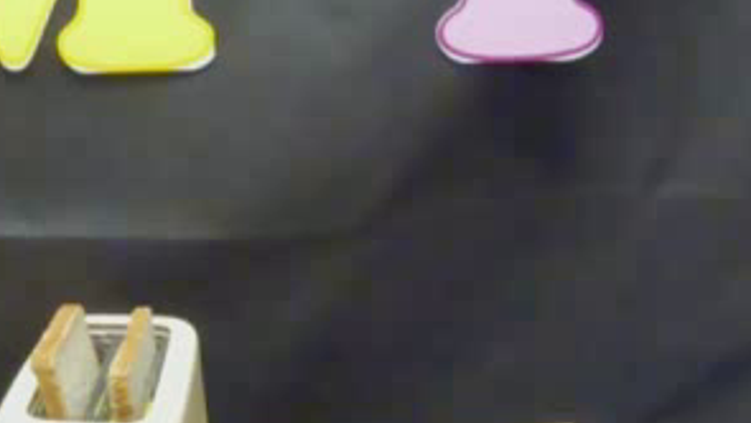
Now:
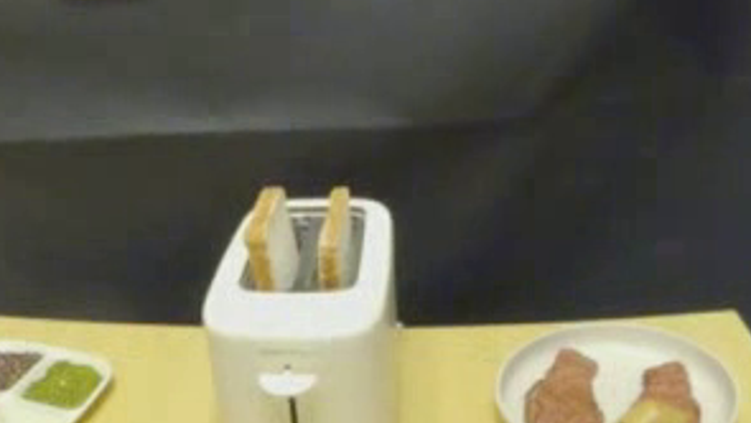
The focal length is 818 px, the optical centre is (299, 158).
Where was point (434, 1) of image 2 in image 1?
[258, 105]
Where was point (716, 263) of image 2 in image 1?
[552, 374]
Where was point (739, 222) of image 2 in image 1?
[578, 331]
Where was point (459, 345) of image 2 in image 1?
out of view
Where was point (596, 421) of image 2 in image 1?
out of view
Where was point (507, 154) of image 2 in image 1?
[328, 263]
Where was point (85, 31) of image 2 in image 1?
out of view
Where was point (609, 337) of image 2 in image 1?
out of view
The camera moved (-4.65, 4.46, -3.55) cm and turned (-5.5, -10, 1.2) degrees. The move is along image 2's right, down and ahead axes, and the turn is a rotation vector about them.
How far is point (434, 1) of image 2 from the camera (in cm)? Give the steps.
Same point in image 1: (258, 105)
Lens distortion: too large to triangulate
Estimated depth ≈ 81.3 cm
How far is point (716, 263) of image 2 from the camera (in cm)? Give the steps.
Same point in image 1: (552, 374)
Lens distortion: too large to triangulate
Estimated depth ≈ 86.4 cm
